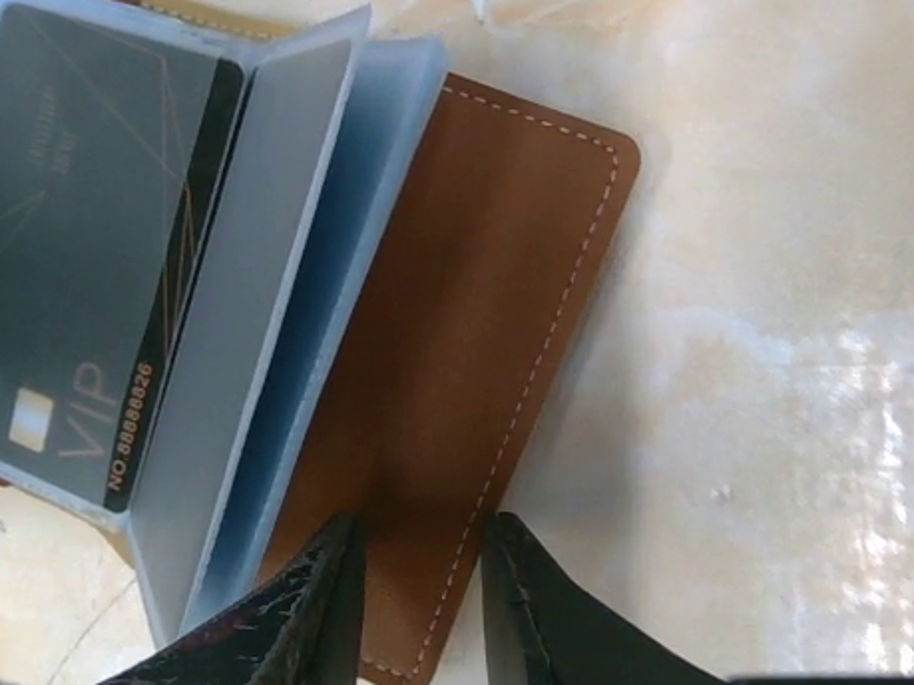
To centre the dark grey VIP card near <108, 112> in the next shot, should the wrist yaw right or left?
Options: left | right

left

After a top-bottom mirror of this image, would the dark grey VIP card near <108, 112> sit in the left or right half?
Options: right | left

left

